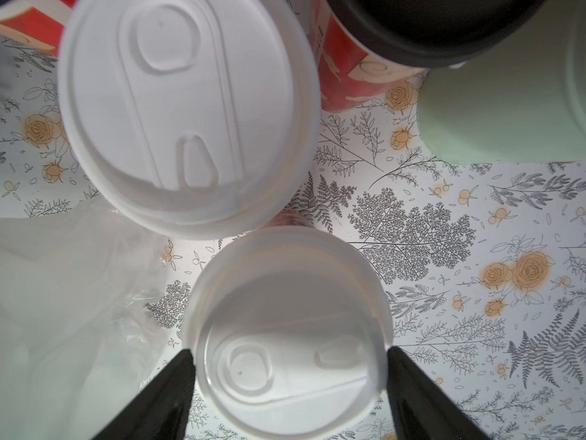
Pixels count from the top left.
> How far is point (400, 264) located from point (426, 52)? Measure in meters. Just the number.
0.233
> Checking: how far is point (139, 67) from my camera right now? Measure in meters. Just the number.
0.073
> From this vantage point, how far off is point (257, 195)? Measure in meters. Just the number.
0.084
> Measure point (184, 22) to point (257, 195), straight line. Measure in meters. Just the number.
0.052
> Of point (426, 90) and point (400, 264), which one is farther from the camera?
point (400, 264)
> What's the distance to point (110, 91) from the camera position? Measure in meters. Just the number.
0.074
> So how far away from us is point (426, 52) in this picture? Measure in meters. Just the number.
0.088
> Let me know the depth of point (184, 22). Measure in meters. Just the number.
0.071
